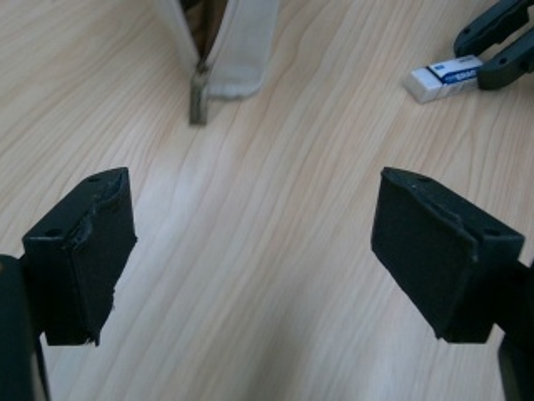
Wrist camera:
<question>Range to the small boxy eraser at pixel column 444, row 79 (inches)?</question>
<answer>7.9in.</answer>
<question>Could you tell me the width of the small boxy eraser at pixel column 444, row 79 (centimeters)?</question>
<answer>1.9cm.</answer>
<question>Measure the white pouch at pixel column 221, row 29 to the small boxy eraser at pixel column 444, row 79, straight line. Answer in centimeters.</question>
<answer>12.9cm.</answer>
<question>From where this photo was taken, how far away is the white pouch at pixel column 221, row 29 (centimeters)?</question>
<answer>16.7cm.</answer>
